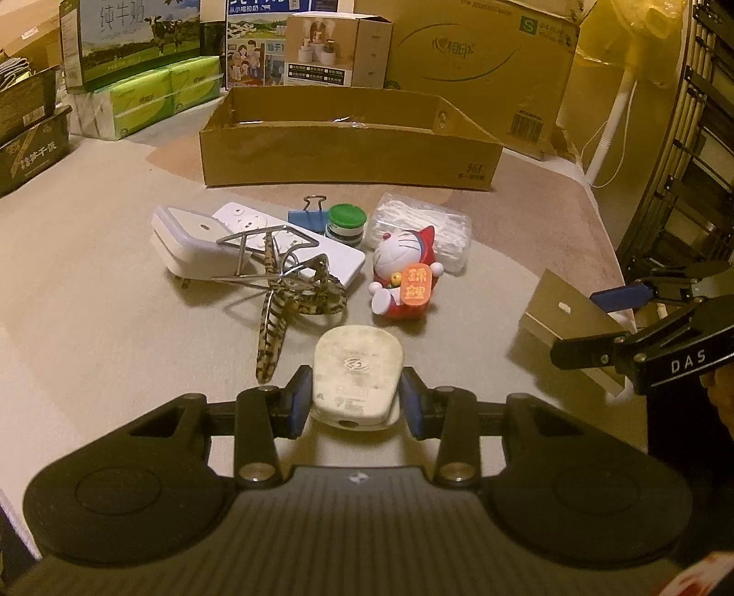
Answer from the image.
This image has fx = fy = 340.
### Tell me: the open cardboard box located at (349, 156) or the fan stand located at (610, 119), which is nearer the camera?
The open cardboard box, it seems.

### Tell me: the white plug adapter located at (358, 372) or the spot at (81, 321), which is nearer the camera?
The white plug adapter located at (358, 372), it seems.

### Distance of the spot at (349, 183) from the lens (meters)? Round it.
Approximately 0.37 m.

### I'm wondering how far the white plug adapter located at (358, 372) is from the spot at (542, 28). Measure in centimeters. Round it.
They're about 60 cm apart.

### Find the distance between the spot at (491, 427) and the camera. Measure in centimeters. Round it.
Maybe 9 cm.

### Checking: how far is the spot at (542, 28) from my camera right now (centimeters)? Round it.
The spot at (542, 28) sits about 37 cm away.

